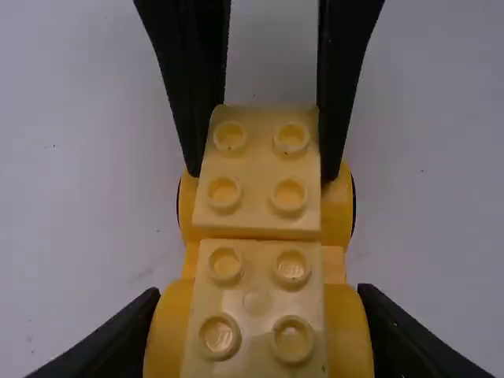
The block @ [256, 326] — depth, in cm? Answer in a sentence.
The block @ [256, 326] sits about 7.1 cm away.

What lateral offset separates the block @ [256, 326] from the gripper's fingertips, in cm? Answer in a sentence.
I'd say 0.1 cm left.

